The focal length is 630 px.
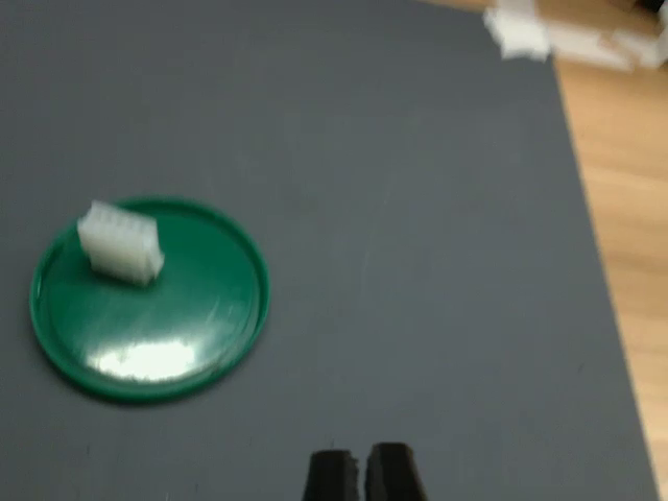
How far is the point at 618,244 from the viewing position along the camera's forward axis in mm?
319

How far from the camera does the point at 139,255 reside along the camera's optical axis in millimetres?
233

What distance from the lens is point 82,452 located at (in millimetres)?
211

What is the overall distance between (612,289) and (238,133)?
19.4cm

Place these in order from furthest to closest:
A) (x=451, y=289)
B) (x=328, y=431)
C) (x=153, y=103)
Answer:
(x=153, y=103) → (x=451, y=289) → (x=328, y=431)

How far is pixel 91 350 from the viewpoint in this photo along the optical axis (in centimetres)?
22.9

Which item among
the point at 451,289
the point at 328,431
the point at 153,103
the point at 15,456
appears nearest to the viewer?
the point at 15,456

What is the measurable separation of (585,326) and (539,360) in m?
0.03

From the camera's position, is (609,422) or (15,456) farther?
(609,422)

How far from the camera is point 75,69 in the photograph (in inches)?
12.61

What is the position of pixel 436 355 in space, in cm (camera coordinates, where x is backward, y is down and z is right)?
(-26.0, 4.2, 4.1)

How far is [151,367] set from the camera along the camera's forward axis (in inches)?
9.04

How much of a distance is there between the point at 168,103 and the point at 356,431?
0.19 m

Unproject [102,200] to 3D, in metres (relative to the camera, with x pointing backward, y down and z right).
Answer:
(-0.275, -0.022, -0.100)

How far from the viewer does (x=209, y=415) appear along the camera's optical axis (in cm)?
22.7

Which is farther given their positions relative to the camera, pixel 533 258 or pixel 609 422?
pixel 533 258

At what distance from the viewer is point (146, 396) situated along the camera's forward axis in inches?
8.73

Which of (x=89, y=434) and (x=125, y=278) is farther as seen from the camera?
(x=125, y=278)

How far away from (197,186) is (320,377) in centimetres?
10.7

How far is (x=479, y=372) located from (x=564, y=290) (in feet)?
0.22

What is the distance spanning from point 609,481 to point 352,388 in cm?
10.2

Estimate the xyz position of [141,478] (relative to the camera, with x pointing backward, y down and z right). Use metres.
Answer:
(-0.210, 0.074, -0.064)

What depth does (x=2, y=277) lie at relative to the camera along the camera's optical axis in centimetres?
24.4
